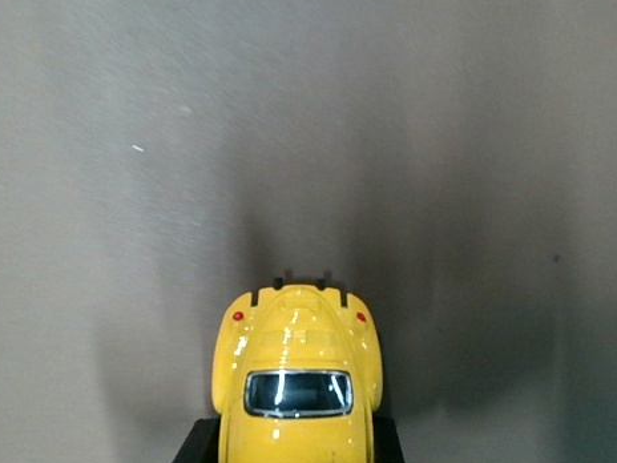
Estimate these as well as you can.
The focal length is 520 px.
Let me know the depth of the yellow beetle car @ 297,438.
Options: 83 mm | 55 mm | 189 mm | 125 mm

125 mm

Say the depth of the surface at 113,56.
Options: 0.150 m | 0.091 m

0.150 m

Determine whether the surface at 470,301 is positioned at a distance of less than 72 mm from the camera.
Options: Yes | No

No

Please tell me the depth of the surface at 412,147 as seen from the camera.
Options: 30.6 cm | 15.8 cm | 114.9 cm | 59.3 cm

15.8 cm

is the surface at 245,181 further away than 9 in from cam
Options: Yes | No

No

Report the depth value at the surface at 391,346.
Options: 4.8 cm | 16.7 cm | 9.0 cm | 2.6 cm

16.7 cm

